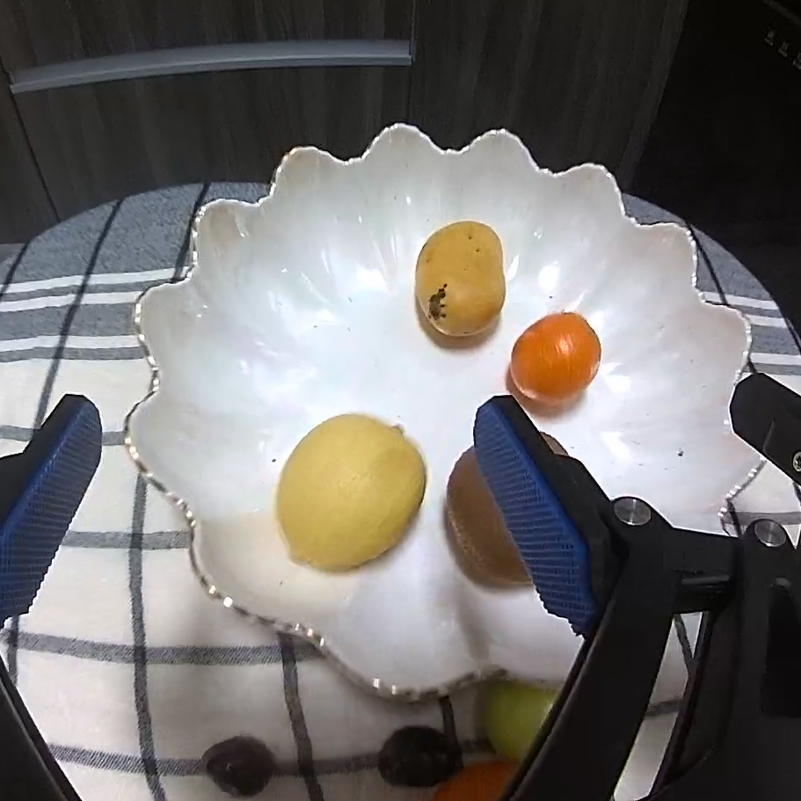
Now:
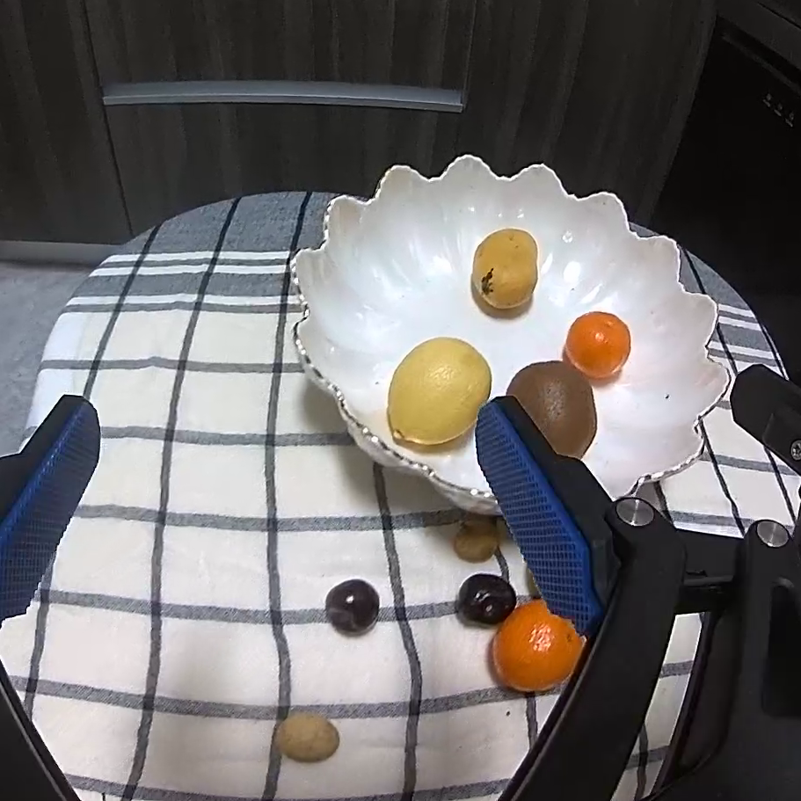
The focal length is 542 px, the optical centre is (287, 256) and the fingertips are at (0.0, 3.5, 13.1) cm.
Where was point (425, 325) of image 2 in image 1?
[346, 372]
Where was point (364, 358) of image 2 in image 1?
[251, 428]
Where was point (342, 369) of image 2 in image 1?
[209, 457]
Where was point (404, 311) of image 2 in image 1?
[316, 350]
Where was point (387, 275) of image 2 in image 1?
[291, 299]
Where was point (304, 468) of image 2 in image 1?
[180, 579]
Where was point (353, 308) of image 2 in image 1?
[238, 353]
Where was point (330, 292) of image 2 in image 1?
[203, 334]
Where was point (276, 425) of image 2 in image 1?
[144, 521]
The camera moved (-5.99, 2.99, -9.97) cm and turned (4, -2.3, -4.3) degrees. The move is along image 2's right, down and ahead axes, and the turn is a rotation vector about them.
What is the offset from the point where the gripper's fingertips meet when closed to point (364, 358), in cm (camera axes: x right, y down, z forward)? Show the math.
Match in image 1: (251, 428)
Lens distortion: small
Without the rotation = (251, 428) rotated by (-4, 2.3, 4.3) degrees = (258, 468)
Parallax in y = 468 - 358 = 110 px
Pixels from centre = 468 - 256 = 212 px
Depth = (focal length × move down - pixels from centre × move ahead) / parallax = (542 × 2.99 - 212 × (-9.97)) / 110 = (1620.58 - (-2113.64)) / 110 = 3734.22 / 110 = 33.9 cm
Right of the camera = (x - centre x) × depth / focal length = (364 - 287) × 33.9 / 542 = 4.8 cm
Down from the camera = (y - centre y) × depth / focal length = (358 - 256) × 33.9 / 542 = 6.4 cm
From the fingertips = (right, down, depth) - fingertips = (4.8, 6.4, 33.9) - (0.0, 3.5, 13.1) = (4.8, 2.9, 20.8) cm
Between the fingers? no
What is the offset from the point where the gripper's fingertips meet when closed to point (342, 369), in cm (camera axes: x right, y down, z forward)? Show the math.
Match in image 1: (209, 457)
Lens distortion: small
Without the rotation = (209, 457) rotated by (-4, 2.3, 4.3) degrees = (213, 494)
Parallax in x = 213 - 342 = -129 px
Pixels from centre = 213 - 287 = -74 px
Depth = (focal length × move right - pixels from centre × move ahead) / parallax = (542 × (-5.99) - (-74) × (-9.97)) / (-129) = (-3246.58 - 737.78) / (-129) = -3984.36 / (-129) = 30.9 cm
Right of the camera ≈ 3.2 cm
Down from the camera ≈ 6.6 cm
From the fingertips = (right, down, depth) - fingertips = (3.2, 6.6, 30.9) - (0.0, 3.5, 13.1) = (3.2, 3.1, 17.8) cm
Between the fingers? no
